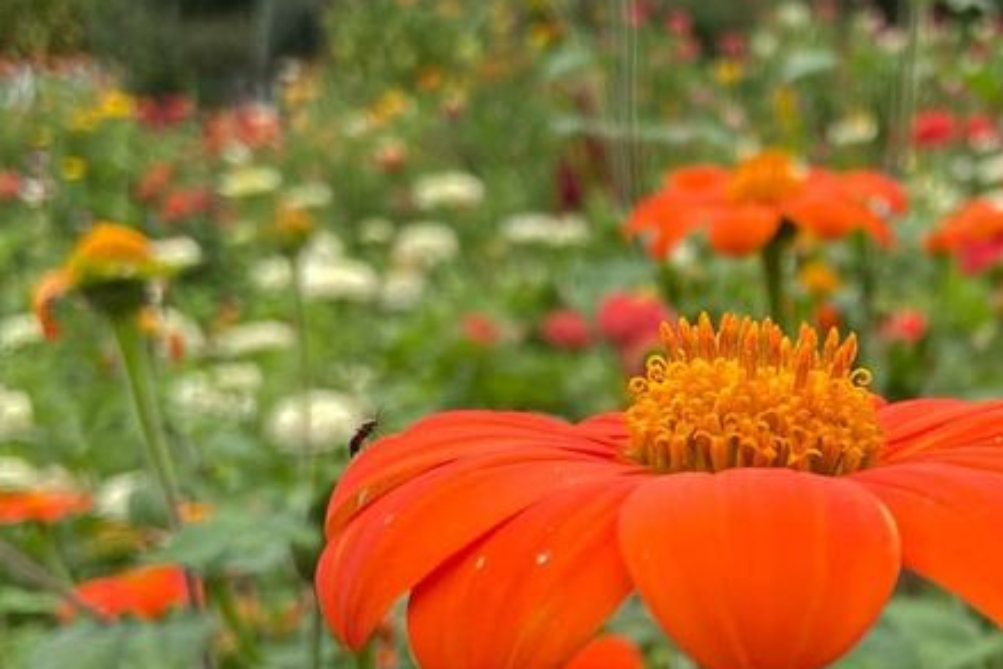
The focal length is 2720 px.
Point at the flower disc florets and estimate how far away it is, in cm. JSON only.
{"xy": [752, 402], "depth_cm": 25.6}
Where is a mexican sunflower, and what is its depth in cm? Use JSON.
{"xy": [743, 521], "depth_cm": 22.9}
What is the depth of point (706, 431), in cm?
25.4
